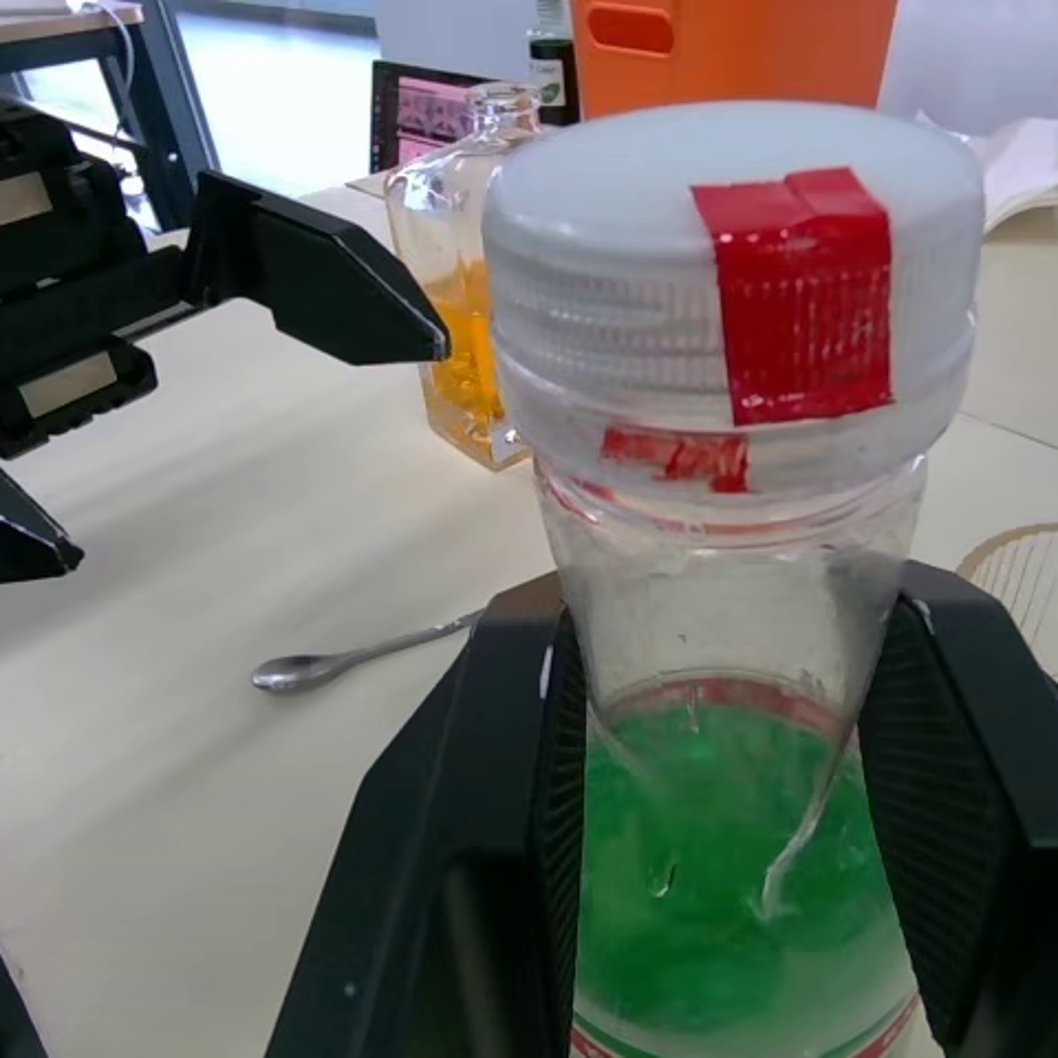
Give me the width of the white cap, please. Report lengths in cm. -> About 3.4 cm.
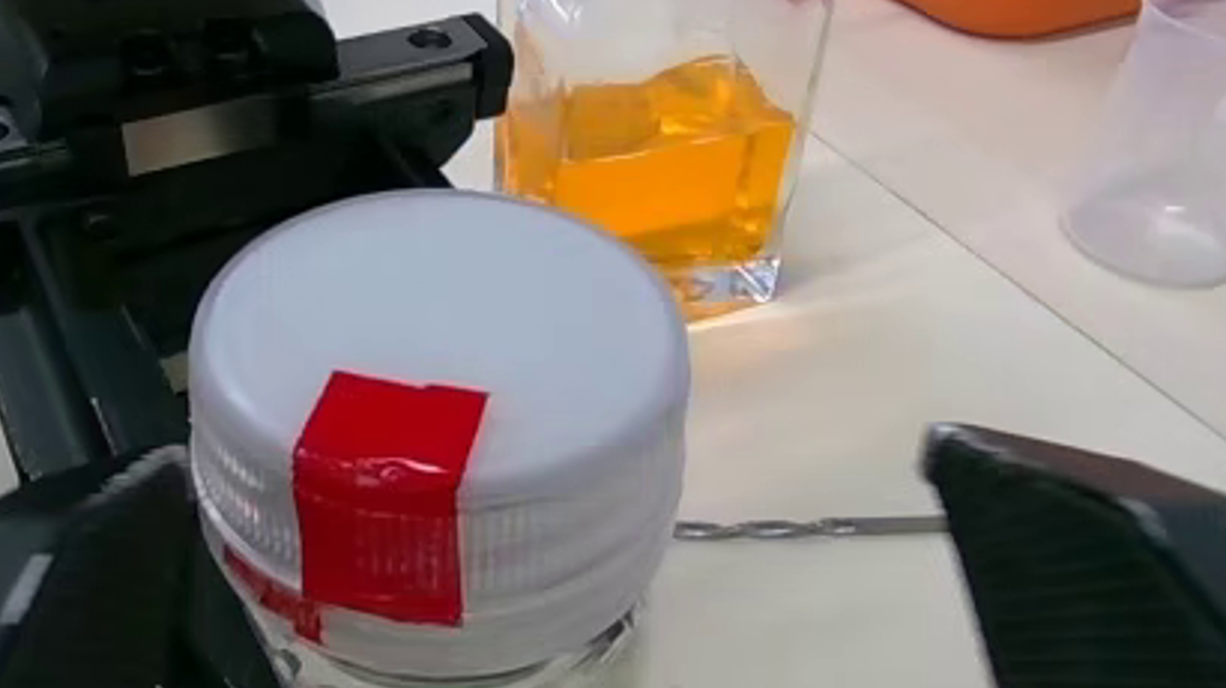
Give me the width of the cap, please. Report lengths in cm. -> About 3.1 cm.
